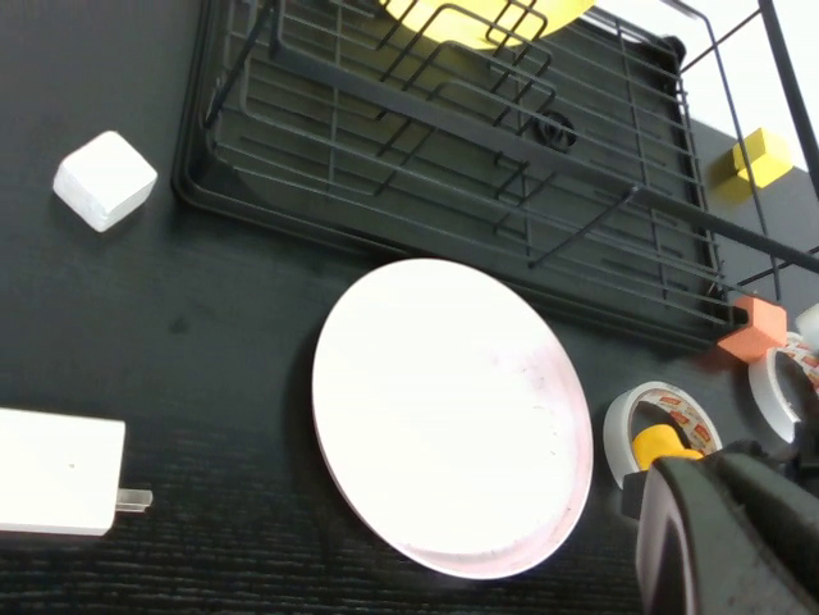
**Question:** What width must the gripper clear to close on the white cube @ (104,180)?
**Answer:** about 45 mm

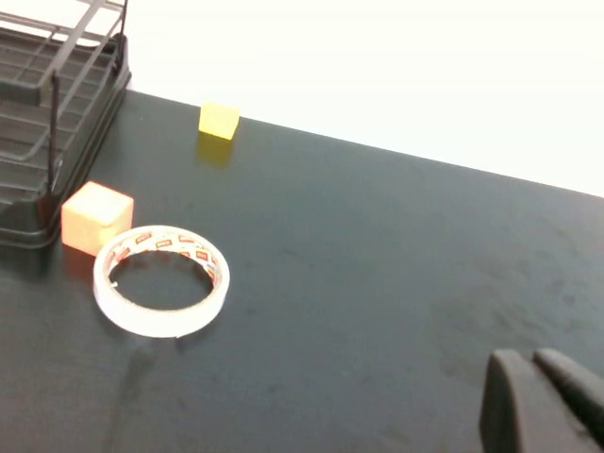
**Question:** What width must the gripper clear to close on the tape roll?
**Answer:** about 92 mm

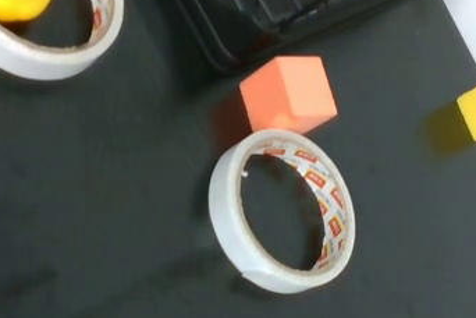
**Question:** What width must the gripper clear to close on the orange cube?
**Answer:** about 50 mm

